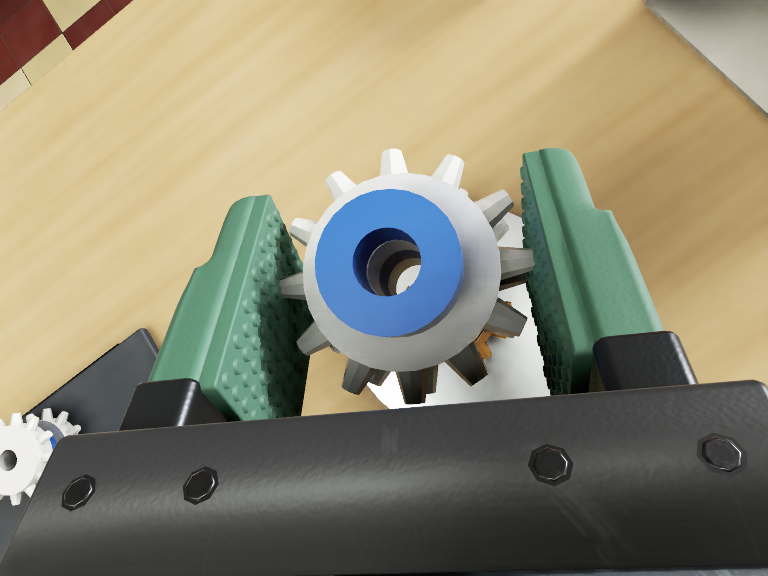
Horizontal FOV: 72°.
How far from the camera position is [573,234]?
92 mm

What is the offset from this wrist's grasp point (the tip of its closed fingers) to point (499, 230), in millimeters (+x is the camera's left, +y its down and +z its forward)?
(-24, -2, 5)

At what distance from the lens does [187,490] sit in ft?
0.220

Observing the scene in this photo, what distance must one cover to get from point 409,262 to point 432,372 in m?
0.029

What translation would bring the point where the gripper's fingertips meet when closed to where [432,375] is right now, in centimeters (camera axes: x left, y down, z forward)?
(-0.7, 3.5, 0.4)

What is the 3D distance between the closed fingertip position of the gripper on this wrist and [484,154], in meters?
0.227

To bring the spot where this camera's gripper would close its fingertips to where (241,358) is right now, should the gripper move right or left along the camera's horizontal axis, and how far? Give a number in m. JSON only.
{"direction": "left", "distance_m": 0.032}

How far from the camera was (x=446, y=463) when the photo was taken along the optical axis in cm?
6.3

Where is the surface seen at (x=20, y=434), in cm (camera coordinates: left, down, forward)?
(22.6, 9.1, 32.9)

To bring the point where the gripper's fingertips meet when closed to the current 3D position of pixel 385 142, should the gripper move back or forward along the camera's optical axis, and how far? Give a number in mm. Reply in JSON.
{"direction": "forward", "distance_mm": 220}

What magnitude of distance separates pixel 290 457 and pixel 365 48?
34.6 centimetres

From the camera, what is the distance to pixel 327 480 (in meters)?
0.064

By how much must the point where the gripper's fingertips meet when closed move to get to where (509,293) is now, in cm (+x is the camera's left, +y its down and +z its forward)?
(-6.7, 1.6, 17.5)

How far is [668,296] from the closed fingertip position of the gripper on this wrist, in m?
0.240

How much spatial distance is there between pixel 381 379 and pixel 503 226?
5.0 cm

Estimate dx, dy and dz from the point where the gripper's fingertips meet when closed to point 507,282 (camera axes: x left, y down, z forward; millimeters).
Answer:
(-26, 12, 3)

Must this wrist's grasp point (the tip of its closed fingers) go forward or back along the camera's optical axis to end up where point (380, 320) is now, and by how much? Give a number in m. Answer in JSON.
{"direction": "back", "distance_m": 0.032}

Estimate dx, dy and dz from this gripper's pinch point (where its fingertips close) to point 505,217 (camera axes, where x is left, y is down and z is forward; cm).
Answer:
(-6.6, -2.8, 18.0)

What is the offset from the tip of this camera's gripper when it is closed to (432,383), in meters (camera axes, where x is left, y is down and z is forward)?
(-0.007, 0.037, 0.004)

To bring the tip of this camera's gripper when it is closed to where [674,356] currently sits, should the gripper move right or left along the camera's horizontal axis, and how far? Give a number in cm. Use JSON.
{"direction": "right", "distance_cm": 3.4}
